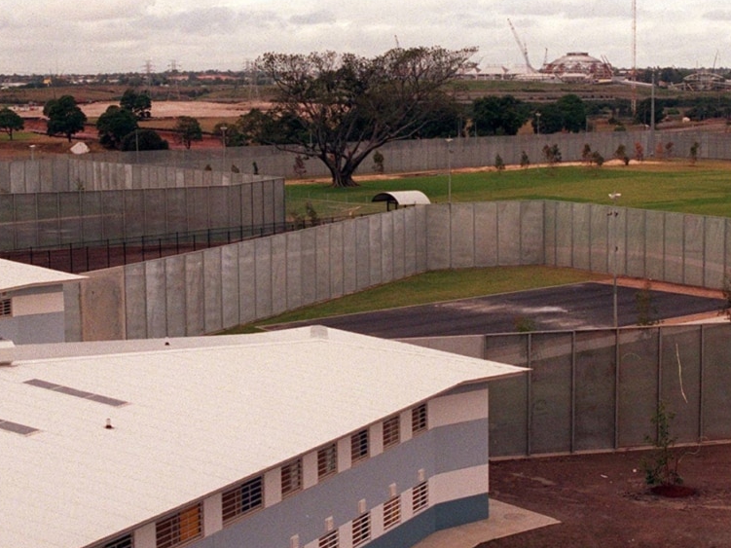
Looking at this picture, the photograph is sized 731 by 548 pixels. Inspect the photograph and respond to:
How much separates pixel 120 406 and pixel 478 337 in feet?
36.3

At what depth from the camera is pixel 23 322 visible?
42635 mm

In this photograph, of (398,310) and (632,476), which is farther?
(398,310)

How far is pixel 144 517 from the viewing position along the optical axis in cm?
1949

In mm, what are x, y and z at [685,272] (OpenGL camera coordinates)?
(14252, 95, -62267)

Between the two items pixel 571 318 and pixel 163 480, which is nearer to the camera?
pixel 163 480

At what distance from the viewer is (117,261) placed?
211ft

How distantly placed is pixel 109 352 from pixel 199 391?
3.71 metres

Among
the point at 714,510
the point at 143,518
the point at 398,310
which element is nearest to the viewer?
the point at 143,518

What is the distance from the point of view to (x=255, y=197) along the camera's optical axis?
75.5 m

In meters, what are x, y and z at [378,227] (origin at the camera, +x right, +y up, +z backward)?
(0.59, 2.16, -65.55)

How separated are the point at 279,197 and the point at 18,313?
36.8m

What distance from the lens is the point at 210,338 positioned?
32.5 m

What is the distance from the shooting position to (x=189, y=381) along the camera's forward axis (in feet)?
89.1

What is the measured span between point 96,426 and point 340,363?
6.88m

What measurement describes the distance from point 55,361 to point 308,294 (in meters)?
32.1

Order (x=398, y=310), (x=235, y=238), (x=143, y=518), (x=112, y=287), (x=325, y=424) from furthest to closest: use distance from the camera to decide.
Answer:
(x=235, y=238), (x=398, y=310), (x=112, y=287), (x=325, y=424), (x=143, y=518)

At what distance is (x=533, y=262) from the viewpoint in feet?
233

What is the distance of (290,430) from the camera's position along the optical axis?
24.2 metres

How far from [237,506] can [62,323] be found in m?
21.9

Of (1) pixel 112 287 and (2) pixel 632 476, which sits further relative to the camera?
(1) pixel 112 287

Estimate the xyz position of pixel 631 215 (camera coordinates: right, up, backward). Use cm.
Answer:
(1237, 273, -6533)

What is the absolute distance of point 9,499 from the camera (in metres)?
19.9
